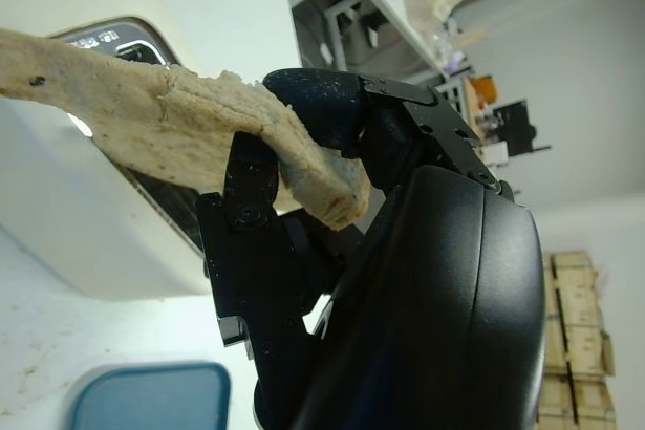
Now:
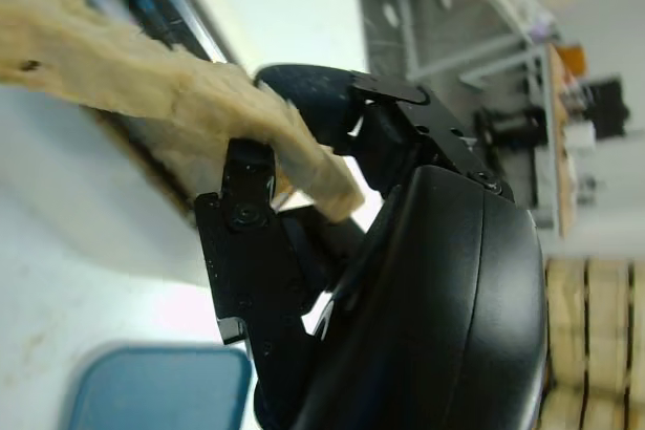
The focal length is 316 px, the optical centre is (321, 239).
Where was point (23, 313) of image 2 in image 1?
[16, 346]
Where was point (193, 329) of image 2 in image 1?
[175, 351]
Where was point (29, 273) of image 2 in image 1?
[20, 308]
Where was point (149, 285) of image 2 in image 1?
[131, 311]
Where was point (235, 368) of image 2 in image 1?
[216, 386]
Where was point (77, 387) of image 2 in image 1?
[71, 413]
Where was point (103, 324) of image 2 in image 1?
[91, 351]
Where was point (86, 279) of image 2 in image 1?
[72, 310]
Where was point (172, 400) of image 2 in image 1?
[160, 418]
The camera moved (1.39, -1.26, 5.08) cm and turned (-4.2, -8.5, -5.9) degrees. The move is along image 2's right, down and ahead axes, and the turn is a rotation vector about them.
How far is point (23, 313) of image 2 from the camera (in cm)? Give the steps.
Same point in image 1: (16, 346)
Lens distortion: too large to triangulate
Depth by eye ≈ 23.1 cm
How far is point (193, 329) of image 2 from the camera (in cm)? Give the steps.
Same point in image 1: (175, 351)
Lens distortion: small
Corrected for the turn = (175, 351) rotated by (4.2, 8.5, 5.9) degrees = (222, 308)
Disparity in x = 222 - 193 = 29 px
Pixels from centre = 222 - 321 = -99 px
Depth = (focal length * move right - pixels from centre * move ahead) / disparity = (316 * 1.39 - (-99) * 5.08) / 29 = (439.24 - (-502.92)) / 29 = 942.16 / 29 = 32.5 cm
